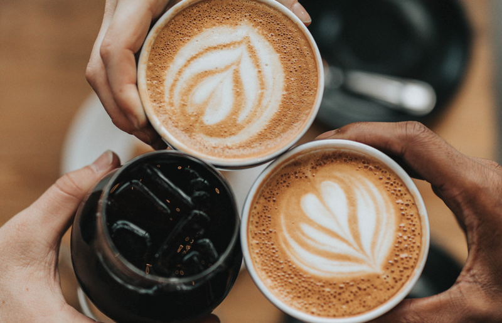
How much does the white saucer measure along its longest side? Answer in a sentence.
Measured along its longest side, the white saucer is about 13.4 cm.
How wide is the espresso drink at [334, 232], for grasping purposes? Answer in a sentence.
To fit around the espresso drink at [334, 232], the fingers should spread 8.8 cm.
ok so the ice cube at [132, 242] and the espresso drink at [334, 232], which one is further away from the camera in this shot
Answer in a sentence.
When the ice cube at [132, 242] and the espresso drink at [334, 232] are compared by camera distance, the farther is the espresso drink.
distance camera the white saucer
Answer in a sentence.
The estimated depth of the white saucer from the camera is 32.6 cm.
